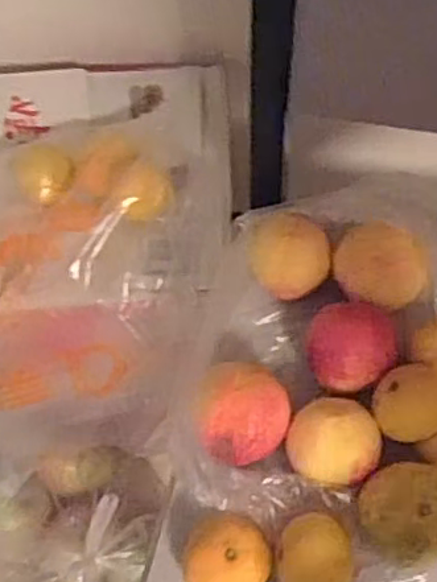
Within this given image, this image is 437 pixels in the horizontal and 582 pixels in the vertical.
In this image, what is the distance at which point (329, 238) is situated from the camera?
1.856 feet

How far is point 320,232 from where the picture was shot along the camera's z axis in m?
0.56

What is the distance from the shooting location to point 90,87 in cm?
76.3

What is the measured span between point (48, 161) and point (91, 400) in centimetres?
21.7

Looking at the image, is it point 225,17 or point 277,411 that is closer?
point 277,411

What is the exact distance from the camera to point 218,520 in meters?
0.50

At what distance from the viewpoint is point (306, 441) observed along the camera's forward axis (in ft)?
1.65

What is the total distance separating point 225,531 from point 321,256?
0.684ft

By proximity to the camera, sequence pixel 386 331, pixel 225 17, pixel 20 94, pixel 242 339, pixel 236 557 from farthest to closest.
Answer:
pixel 225 17, pixel 20 94, pixel 242 339, pixel 386 331, pixel 236 557

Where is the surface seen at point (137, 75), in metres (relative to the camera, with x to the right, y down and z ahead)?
(-0.077, -0.209, 0.760)

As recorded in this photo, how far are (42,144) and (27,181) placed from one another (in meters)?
0.04

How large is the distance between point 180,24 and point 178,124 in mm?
309

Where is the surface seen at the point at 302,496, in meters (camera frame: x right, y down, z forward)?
(0.057, 0.139, 0.506)

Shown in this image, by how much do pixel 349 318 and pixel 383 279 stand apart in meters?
0.04

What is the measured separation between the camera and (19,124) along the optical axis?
74.4cm

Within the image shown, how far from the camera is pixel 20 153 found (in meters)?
0.70

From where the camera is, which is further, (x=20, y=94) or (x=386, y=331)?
(x=20, y=94)

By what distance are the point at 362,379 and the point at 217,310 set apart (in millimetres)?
156

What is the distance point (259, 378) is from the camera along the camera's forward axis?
1.694 feet

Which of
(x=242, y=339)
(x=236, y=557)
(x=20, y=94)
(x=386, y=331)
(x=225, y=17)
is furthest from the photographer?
(x=225, y=17)

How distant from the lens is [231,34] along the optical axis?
0.98 metres

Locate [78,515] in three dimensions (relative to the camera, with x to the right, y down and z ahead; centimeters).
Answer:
(-15.8, 25.7, 87.4)

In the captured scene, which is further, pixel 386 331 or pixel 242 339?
pixel 242 339
